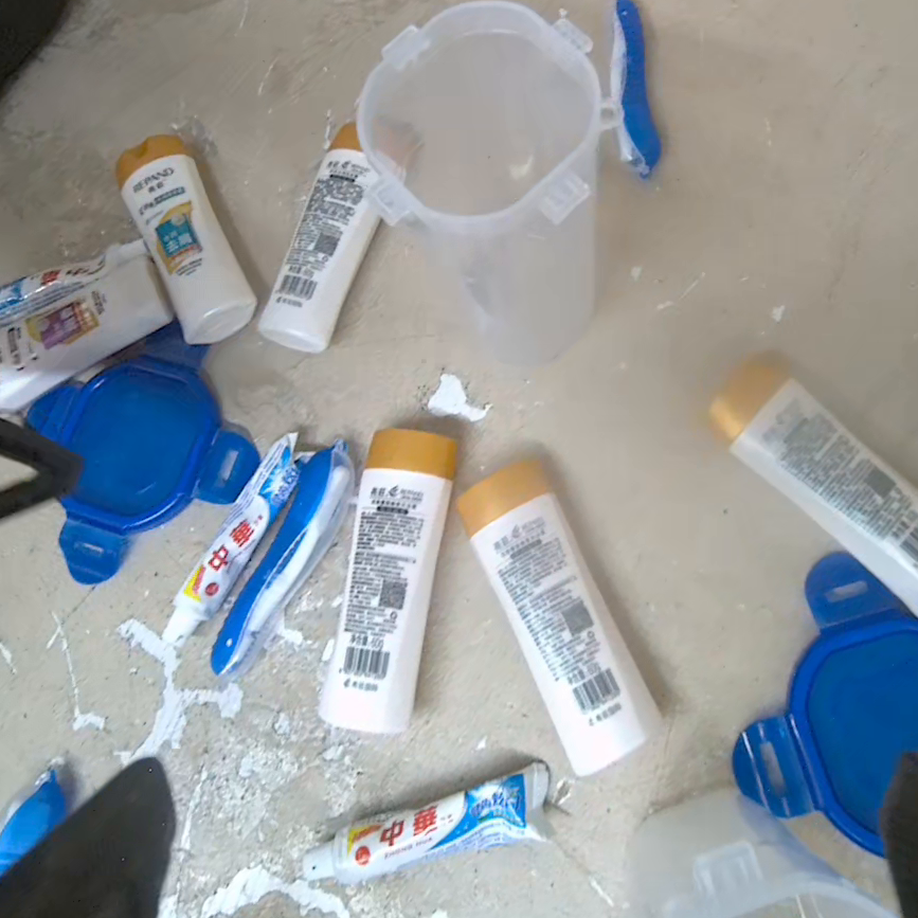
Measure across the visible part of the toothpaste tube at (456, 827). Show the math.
True size ≈ 9.9 cm
Edge pixels: (305, 879), (543, 799)
Size in pixels = √((543 - 305)² + (879 - 799)²) = 251 px
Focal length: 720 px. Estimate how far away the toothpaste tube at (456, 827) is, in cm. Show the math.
Distance = focal length × true size / size in pixels = 720 × 9.9 / 251 = 28.4 cm
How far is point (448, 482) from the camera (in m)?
0.328
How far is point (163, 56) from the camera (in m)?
0.444
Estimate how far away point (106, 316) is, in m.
0.369
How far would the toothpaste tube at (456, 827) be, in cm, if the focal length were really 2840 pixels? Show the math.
Distance = focal length × true size / size in pixels = 2840 × 9.9 / 251 = 112.0 cm
